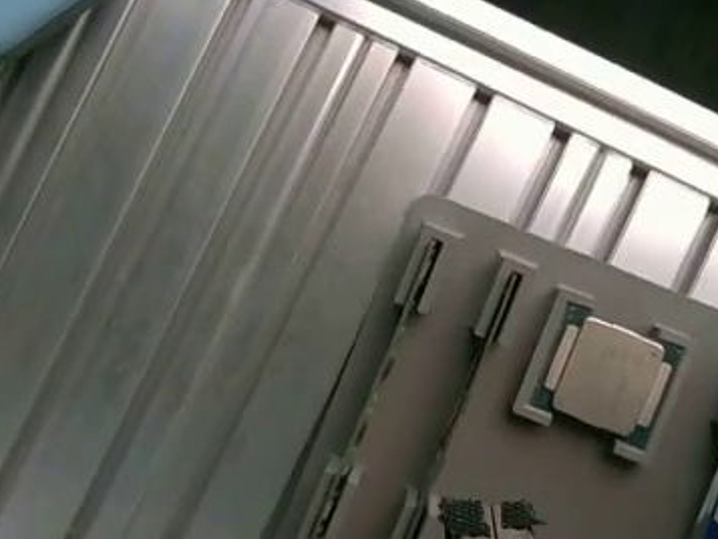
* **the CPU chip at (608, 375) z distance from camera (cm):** 33.2
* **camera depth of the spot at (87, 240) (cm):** 37.2
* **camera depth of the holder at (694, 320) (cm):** 34.2
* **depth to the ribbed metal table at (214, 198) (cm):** 36.7
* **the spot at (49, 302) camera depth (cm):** 37.4
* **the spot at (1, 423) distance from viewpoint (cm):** 37.6
